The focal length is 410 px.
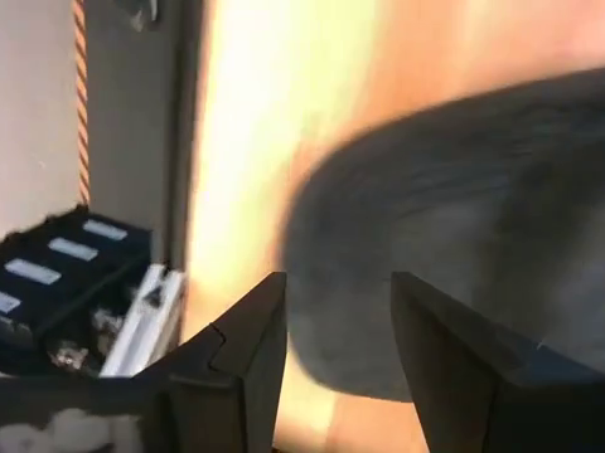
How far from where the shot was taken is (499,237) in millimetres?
167

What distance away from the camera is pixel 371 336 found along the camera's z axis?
204 millimetres

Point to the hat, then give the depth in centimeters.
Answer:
(512, 214), 16.3 centimeters

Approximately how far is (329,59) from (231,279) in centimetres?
11.9

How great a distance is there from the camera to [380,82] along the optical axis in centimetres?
15.7

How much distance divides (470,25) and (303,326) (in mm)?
152

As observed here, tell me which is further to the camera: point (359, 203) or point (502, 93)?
point (359, 203)

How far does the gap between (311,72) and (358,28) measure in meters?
0.024

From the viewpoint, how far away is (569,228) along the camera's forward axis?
0.517 feet

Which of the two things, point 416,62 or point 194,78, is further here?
point 194,78

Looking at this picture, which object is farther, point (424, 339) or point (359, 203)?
point (359, 203)

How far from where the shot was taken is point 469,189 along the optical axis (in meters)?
0.164

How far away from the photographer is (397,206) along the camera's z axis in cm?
17.4

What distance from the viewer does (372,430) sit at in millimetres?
233

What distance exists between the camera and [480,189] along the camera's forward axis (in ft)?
0.534

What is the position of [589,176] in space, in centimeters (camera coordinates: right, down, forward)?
(10.7, -1.9, 15.0)

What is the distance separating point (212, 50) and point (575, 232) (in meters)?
0.163

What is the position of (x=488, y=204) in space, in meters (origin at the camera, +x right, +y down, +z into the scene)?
(0.075, -0.009, 0.165)
